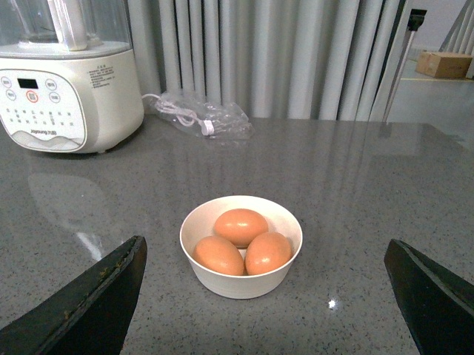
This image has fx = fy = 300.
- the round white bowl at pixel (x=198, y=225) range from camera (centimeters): 32
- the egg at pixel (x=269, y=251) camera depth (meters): 0.26
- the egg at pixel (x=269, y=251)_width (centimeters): 4
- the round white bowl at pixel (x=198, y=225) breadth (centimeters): 11
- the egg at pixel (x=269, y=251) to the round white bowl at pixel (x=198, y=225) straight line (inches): 3
